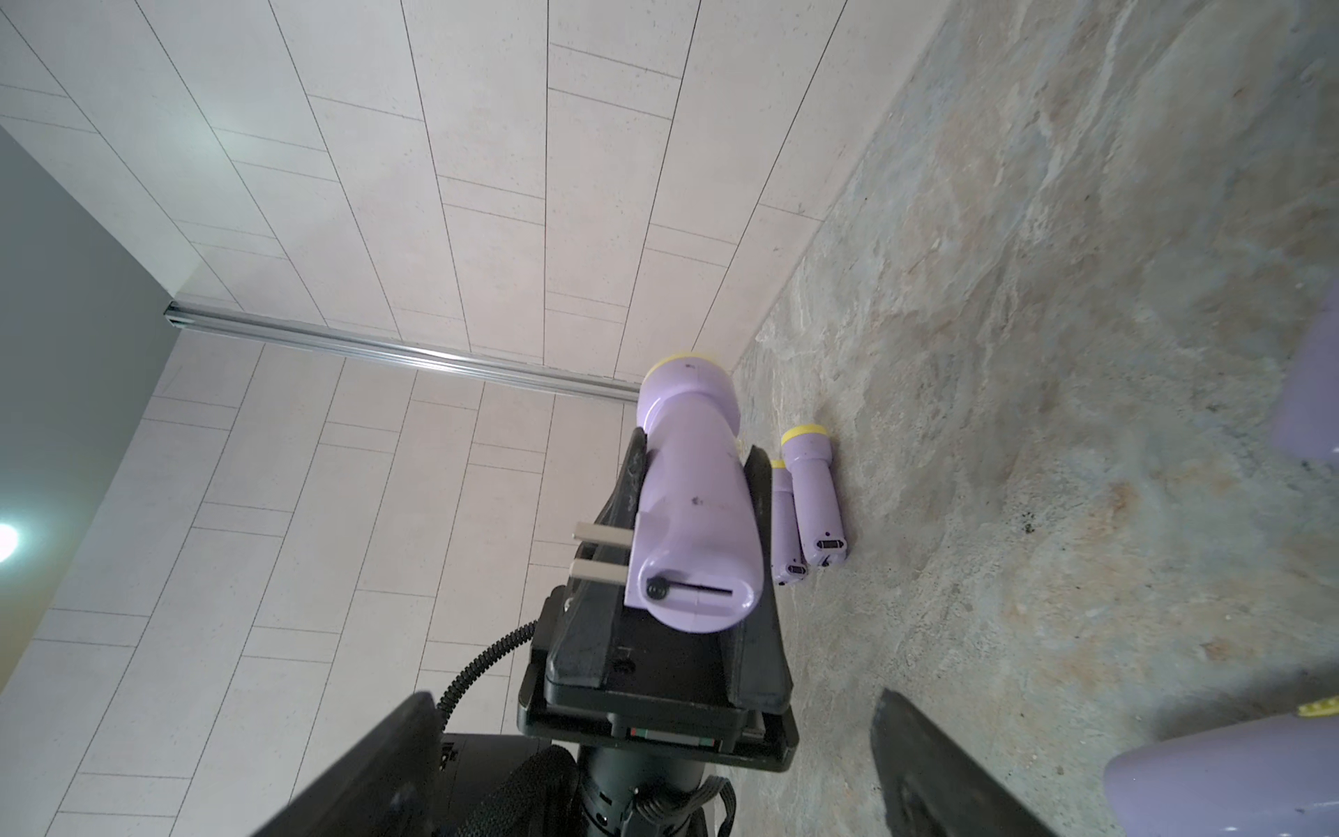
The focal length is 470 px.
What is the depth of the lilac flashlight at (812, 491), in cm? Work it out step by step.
Physical size ≈ 12.6 cm
Edge pixels: (802, 425), (824, 565)
Apparent size = √((824 - 802)² + (565 - 425)²) = 142 px
Depth = focal length × physical size / apparent size = 470 × 12.6 / 142 = 41.7 cm
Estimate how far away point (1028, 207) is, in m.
0.286
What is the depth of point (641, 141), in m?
0.509
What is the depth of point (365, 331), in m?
0.814
